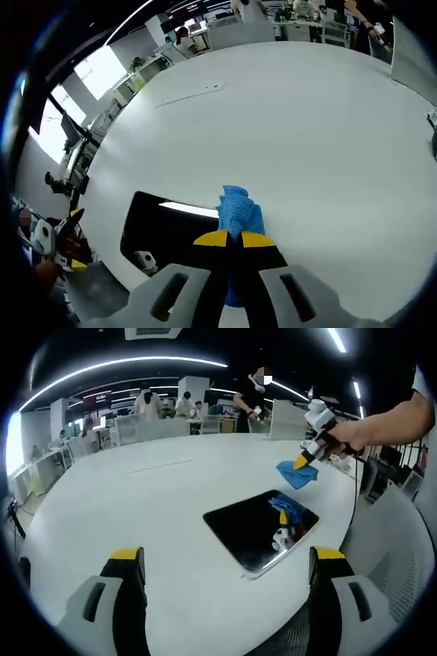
(1) the camera and point (141, 83) more than 200cm apart?
Solution: yes
(2) What's the distance to the thin line marking near (190, 96) from the camera position in cm? Leave out the unit.
Solution: 39.9
(3) How far does the camera sit from the blue cloth near (239, 210) in cm? Leave out the unit.
Solution: 10.7
(4) Which has the larger distance to the camera, point (162, 171) or point (270, 212)?
Solution: point (162, 171)
(5) What is the distance between the camera and point (301, 251) in cm? Leave out the unit.
Solution: 14.2
(6) Quick one: depth of point (143, 163) in cm? Leave out the unit.
Solution: 31.1
